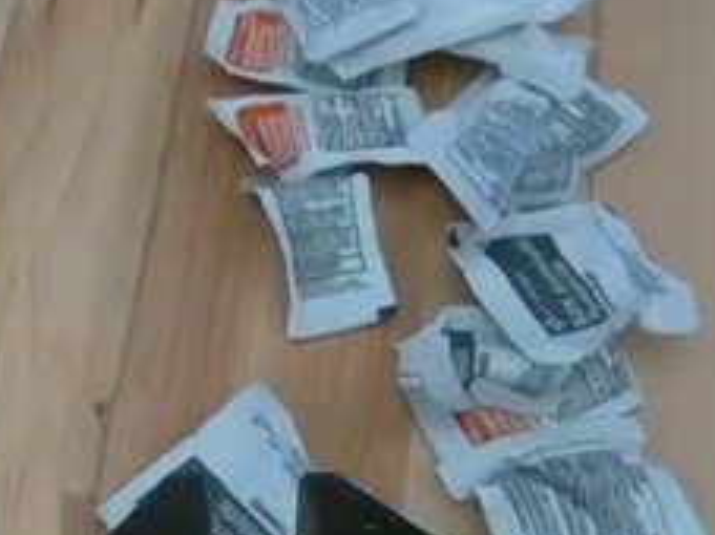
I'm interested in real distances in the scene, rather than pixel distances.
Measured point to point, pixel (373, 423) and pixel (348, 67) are 10 centimeters apart.
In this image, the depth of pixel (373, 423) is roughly 27 centimeters.
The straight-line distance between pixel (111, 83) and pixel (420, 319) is 11 centimeters.
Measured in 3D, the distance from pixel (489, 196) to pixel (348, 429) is 7 centimeters.
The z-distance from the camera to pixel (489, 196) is 28 centimeters.
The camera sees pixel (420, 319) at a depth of 28 centimeters.
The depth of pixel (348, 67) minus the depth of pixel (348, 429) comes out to 4 centimeters.
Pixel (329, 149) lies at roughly 29 centimeters from the camera.
